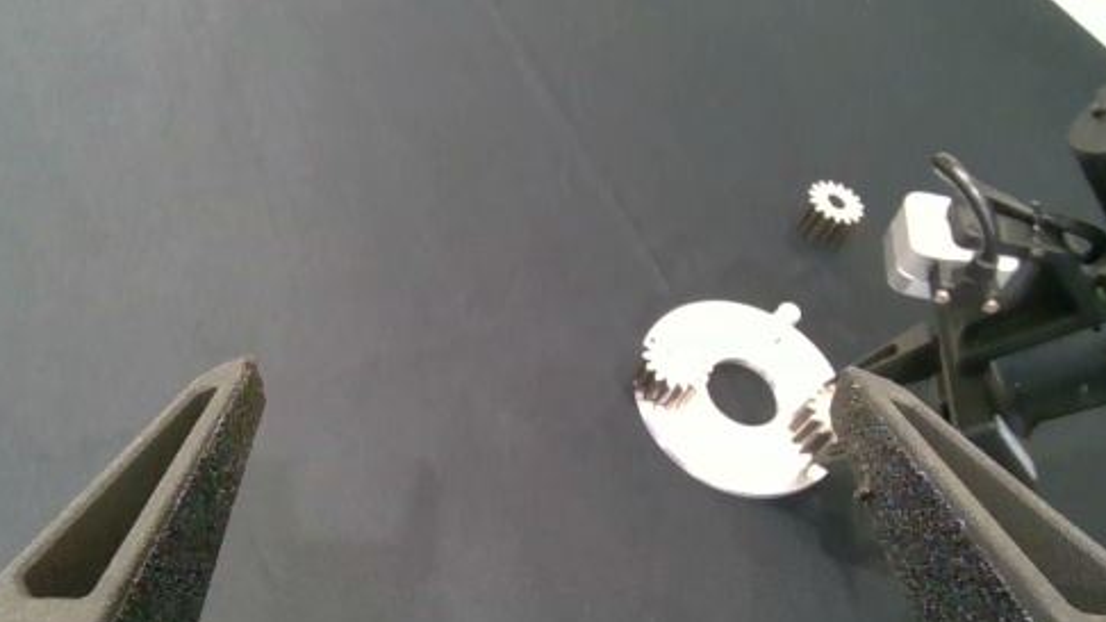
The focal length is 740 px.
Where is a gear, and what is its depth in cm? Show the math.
Pixel: (834, 213)
Edges: (825, 241), (840, 186)
Size in the image = sqrt((840 - 825)**2 + (241 - 186)**2) = 57 px
Actual size ~ 4.4 cm
Depth = focal length * actual size / size in the image = 740 * 4.4 / 57 = 57.1 cm
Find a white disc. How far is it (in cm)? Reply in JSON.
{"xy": [747, 461], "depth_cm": 44.3}
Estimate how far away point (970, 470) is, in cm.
10.2
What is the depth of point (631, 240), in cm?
52.6
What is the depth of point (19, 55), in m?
0.528
